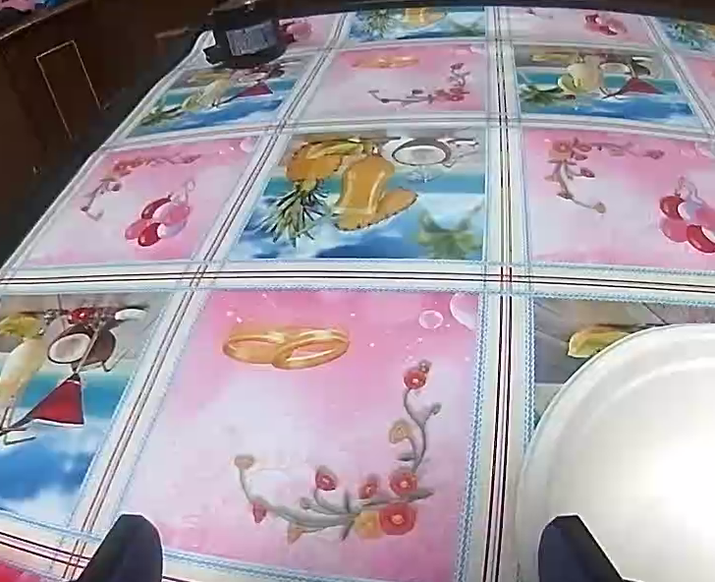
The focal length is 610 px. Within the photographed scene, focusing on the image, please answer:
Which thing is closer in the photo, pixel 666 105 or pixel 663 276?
pixel 663 276

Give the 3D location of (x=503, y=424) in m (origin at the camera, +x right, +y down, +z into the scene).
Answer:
(0.051, 0.046, 0.203)

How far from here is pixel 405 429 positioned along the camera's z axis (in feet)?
0.68

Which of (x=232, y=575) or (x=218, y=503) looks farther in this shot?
(x=218, y=503)

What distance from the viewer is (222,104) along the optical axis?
17.22 inches

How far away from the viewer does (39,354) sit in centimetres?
26.6

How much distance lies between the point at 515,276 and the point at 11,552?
23.5 cm

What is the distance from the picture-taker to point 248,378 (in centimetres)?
23.5

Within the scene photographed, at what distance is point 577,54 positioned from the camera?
43.0cm

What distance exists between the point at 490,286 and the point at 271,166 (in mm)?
164

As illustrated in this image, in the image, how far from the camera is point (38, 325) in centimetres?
28.2

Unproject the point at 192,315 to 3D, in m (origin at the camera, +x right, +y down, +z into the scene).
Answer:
(-0.074, 0.010, 0.267)

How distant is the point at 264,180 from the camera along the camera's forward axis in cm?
34.3

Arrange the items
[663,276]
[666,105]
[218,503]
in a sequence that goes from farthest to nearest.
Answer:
[666,105], [663,276], [218,503]

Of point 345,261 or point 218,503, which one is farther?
point 345,261

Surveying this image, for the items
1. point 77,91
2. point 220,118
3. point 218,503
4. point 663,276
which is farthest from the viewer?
point 77,91

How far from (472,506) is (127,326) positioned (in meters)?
0.18

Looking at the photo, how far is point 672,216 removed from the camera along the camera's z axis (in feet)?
0.90

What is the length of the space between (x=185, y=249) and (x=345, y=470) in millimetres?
161

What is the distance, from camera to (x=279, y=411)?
221 millimetres

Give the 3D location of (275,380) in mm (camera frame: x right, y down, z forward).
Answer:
(-32, 35, 233)

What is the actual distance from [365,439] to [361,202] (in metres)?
0.14

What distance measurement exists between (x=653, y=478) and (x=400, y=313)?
124 mm
